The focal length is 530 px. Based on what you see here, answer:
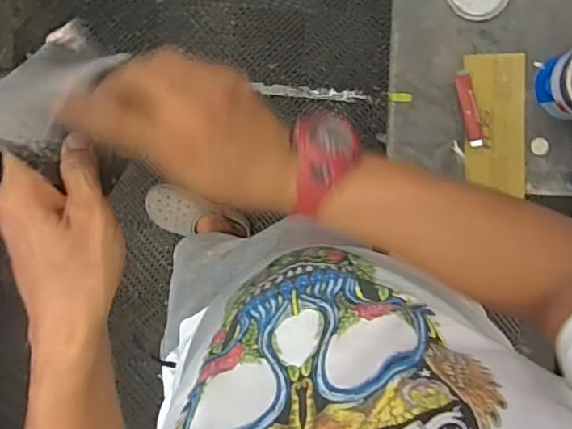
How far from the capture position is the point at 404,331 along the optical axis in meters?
0.347

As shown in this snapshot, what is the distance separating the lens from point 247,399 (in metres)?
0.346

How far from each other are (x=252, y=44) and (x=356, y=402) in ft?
4.251

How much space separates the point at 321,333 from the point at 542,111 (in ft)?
2.011

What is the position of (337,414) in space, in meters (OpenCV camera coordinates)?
(0.030, 0.110, 0.303)

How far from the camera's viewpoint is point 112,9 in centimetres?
147.7

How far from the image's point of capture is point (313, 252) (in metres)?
0.488

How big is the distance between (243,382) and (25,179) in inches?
7.57

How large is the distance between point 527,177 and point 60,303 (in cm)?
72.4

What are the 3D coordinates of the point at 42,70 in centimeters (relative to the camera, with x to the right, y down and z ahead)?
(-17.4, -10.5, 39.3)

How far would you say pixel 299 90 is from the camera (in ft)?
4.788

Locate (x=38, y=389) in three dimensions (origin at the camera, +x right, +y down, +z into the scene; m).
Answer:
(-0.155, 0.110, 0.362)

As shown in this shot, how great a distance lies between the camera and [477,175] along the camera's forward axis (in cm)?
82.6

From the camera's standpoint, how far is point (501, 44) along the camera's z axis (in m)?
0.783

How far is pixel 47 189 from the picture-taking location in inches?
14.04

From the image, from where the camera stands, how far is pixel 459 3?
0.773 meters

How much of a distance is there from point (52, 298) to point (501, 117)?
693mm

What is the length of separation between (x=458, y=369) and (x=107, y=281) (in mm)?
227
